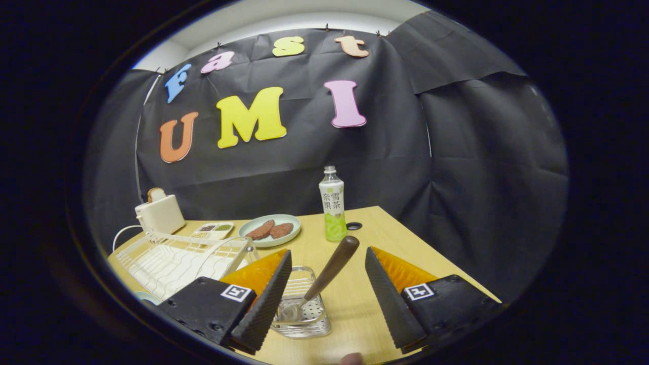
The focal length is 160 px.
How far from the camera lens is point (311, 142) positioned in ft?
2.348

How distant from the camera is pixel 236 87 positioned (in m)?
0.600

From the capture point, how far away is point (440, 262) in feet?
0.770

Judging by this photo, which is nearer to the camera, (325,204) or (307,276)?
(307,276)

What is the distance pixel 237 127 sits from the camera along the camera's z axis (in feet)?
2.153

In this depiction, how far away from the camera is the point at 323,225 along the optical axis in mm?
524

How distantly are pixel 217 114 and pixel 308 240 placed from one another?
2.670ft

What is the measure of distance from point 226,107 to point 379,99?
0.792 meters

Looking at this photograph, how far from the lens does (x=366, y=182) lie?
30.23 inches

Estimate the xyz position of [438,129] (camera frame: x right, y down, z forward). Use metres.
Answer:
(0.543, -0.323, 0.629)

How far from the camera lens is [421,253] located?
29.0 cm

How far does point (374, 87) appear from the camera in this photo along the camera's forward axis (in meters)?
0.689

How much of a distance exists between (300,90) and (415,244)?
863mm

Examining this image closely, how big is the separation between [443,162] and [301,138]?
701 millimetres

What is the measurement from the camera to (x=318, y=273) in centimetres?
28.1

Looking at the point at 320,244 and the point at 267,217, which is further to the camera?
the point at 267,217

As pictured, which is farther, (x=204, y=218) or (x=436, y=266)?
(x=204, y=218)

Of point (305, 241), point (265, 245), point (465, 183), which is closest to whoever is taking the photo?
point (265, 245)

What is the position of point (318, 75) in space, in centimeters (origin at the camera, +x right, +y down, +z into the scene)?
(-5.8, -66.8, 66.6)

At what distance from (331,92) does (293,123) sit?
0.268 metres

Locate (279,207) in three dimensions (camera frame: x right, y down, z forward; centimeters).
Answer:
(-23.0, 11.4, 73.3)

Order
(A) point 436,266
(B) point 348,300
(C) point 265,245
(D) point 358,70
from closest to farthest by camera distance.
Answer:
(B) point 348,300, (A) point 436,266, (C) point 265,245, (D) point 358,70

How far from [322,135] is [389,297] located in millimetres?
736
